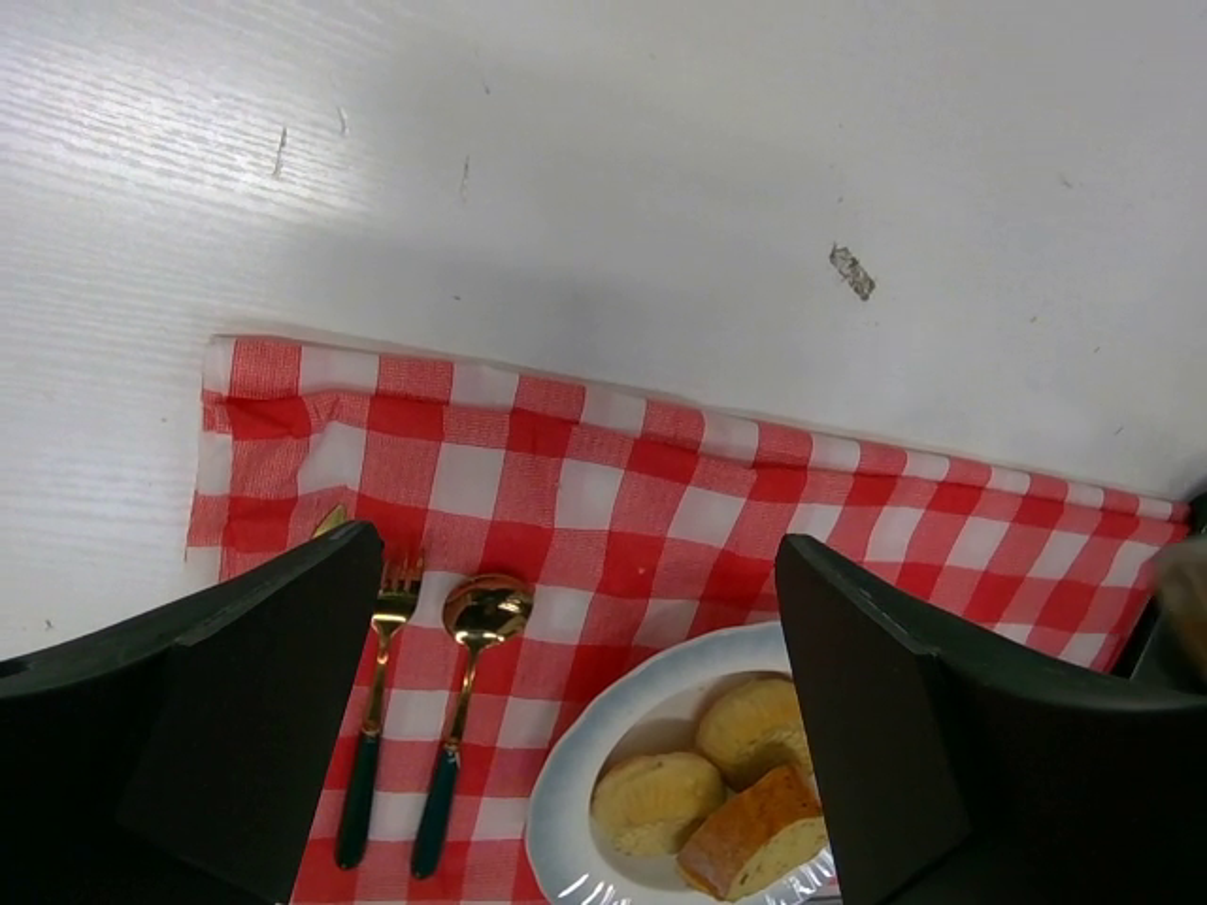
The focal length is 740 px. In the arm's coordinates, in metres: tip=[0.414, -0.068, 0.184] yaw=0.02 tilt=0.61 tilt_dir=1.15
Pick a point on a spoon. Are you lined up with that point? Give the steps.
Spoon: at (487, 608)
Spot straight below the gripper: (474, 368)
Error right in the picture ≈ -0.002 m
Error up in the picture ≈ -0.102 m
Picture right, in the arm's axes = (cos(yaw), sin(yaw)) = (cos(0.02), sin(0.02)) = (1.000, 0.020)
Picture up, in the arm's axes = (-sin(yaw), cos(yaw)) = (-0.020, 1.000)
Move = error right × picture right + error up × picture up = -0.002 × (1.000, 0.020) + (-0.102) × (-0.020, 1.000) = (0.000, -0.102) m
New position = tip + move = (0.414, -0.068) + (0.000, -0.102) = (0.414, -0.170) m
Length of the move = √(0.000² + (-0.102)²) = 0.102 m
Lined up (within 0.02 m)? 0.102 ≥ 0.02, so no
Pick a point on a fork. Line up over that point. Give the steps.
Fork: at (400, 575)
Spot straight below the gripper: (474, 368)
Error right in the picture ≈ -0.037 m
Error up in the picture ≈ -0.088 m
Picture right, in the arm's axes = (cos(yaw), sin(yaw)) = (cos(0.02), sin(0.02)) = (1.000, 0.020)
Picture up, in the arm's axes = (-sin(yaw), cos(yaw)) = (-0.020, 1.000)
Move = error right × picture right + error up × picture up = -0.037 × (1.000, 0.020) + (-0.088) × (-0.020, 1.000) = (-0.035, -0.089) m
New position = tip + move = (0.414, -0.068) + (-0.035, -0.089) = (0.379, -0.157) m
Length of the move = √((-0.035)² + (-0.089)²) = 0.096 m
Lined up to begin with (within 0.02 m)? 0.096 ≥ 0.02, so no
